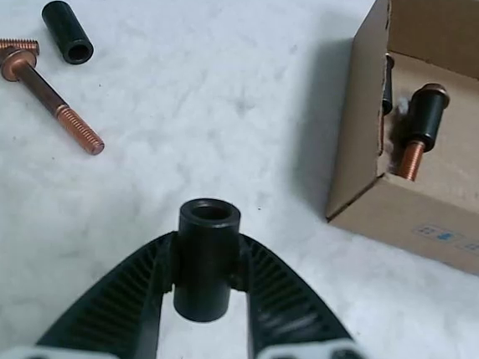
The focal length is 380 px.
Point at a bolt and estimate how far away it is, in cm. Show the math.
Position in the image: (16, 63)
Edges: (2, 51), (102, 141)
Span in pixels = sqrt((102 - 2)^2 + (141 - 51)^2) = 135 px
Real span: about 7.3 cm
Distance from the camera = focal length * real span / span in pixels = 380 * 7.3 / 135 = 20.5 cm
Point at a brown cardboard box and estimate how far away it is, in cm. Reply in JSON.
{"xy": [425, 26], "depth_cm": 23.1}
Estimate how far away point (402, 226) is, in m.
0.176
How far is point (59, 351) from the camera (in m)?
0.078
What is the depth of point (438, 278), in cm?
18.6
